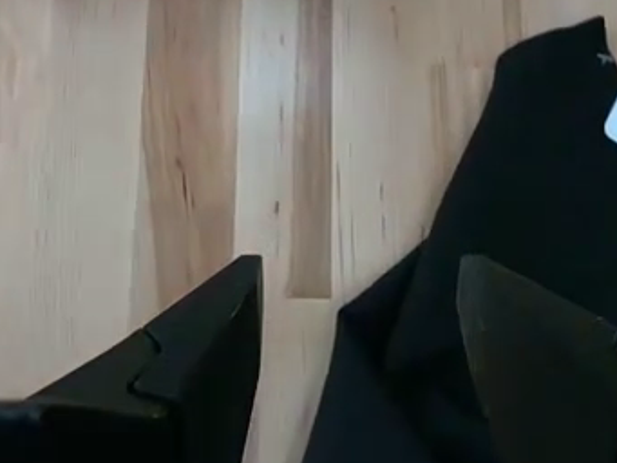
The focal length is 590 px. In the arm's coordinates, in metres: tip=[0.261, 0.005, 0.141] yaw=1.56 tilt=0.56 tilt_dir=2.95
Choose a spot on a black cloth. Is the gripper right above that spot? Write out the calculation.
Black cloth: at (558, 205)
Going straight down, the gripper lands at: (305, 297)
Offset right in the image: about 0.117 m
Offset up in the image: about 0.041 m
Image right, in the arm's axes = (cos(yaw), sin(yaw)) = (cos(1.56), sin(1.56)) = (0.011, 1.000)
Image up, in the arm's axes = (-sin(yaw), cos(yaw)) = (-1.000, 0.011)
Move = offset right * image right + offset up * image up = 0.117 * (0.011, 1.000) + 0.041 * (-1.000, 0.011) = (-0.040, 0.117) m
New position = tip + move = (0.261, 0.005) + (-0.040, 0.117) = (0.221, 0.122) m
Distance to move = sqrt((-0.040)^2 + 0.117^2) = 0.124 m
Lined up (within 0.02 m)? 0.124 >= 0.02, so no
